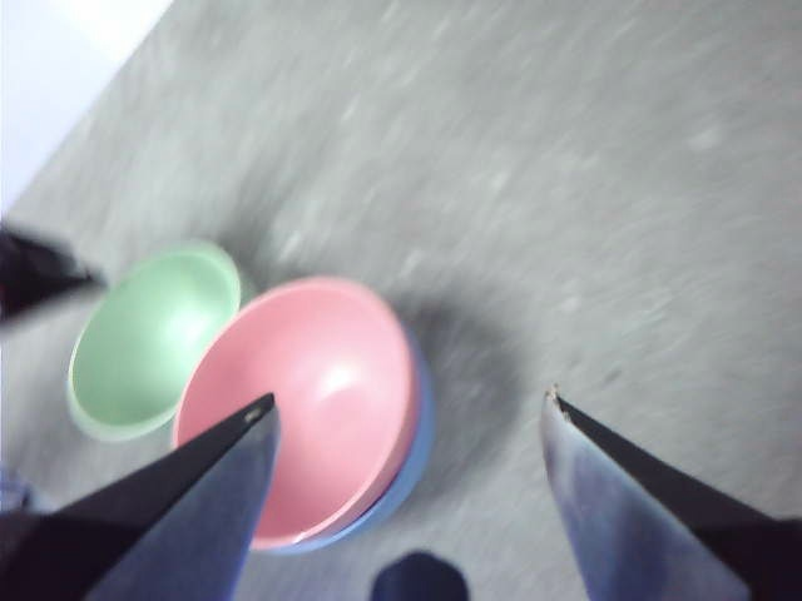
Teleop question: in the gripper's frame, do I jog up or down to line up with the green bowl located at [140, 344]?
To aim directly at the green bowl located at [140, 344], the end effector must shift, in its own frame, down.
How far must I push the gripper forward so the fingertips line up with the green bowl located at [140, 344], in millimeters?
308 mm.
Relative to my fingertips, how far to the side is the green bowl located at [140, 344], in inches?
Roughly 8.7 in to the left for the green bowl located at [140, 344].
